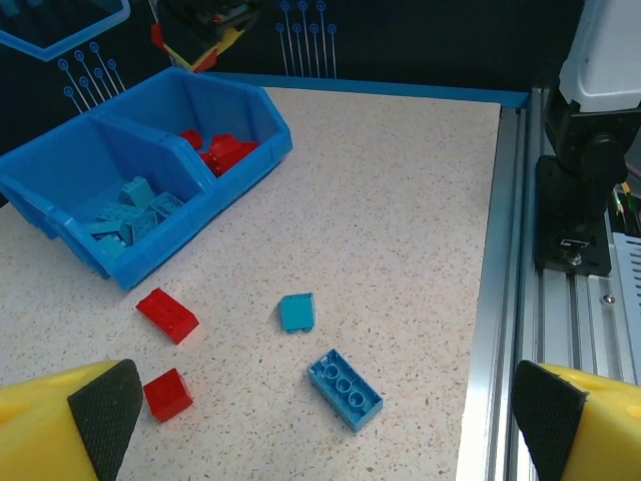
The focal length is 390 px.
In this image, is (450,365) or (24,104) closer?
(450,365)

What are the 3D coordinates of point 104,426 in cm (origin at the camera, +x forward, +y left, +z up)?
(8.0, 4.5, -3.9)

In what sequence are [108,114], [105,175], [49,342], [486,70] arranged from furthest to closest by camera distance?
[486,70] → [105,175] → [108,114] → [49,342]

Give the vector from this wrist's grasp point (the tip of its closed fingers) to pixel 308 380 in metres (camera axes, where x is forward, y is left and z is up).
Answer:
(0.267, 0.012, -0.095)

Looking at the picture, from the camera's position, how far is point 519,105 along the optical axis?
0.671m

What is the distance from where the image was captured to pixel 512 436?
31.1 centimetres

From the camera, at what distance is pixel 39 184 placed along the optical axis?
503 mm

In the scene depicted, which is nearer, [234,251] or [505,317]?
[505,317]

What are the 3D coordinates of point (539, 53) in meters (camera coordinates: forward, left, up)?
(0.636, -0.361, 0.307)

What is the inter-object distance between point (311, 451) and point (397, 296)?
0.172 m

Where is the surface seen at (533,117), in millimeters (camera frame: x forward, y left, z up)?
(615, -339, 194)

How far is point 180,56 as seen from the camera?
1.260 ft

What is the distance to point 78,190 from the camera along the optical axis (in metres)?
0.545

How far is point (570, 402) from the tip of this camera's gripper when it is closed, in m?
0.050

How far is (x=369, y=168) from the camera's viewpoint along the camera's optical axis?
1.865 ft

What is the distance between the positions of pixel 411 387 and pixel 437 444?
0.163 ft

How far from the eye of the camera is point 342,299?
417 millimetres

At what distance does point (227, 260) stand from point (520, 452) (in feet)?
1.147

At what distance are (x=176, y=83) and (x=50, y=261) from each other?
32.5 centimetres

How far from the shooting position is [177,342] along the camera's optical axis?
1.313 feet

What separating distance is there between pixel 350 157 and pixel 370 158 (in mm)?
30

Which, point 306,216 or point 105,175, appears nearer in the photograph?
point 306,216

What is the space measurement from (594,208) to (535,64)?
352mm

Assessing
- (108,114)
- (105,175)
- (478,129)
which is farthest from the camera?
(478,129)

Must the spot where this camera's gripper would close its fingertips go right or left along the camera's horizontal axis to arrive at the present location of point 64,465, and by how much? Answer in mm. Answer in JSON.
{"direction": "left", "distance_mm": 46}

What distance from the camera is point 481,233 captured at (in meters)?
0.459

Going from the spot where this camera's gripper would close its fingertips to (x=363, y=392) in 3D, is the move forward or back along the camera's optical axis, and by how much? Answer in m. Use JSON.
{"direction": "forward", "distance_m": 0.239}
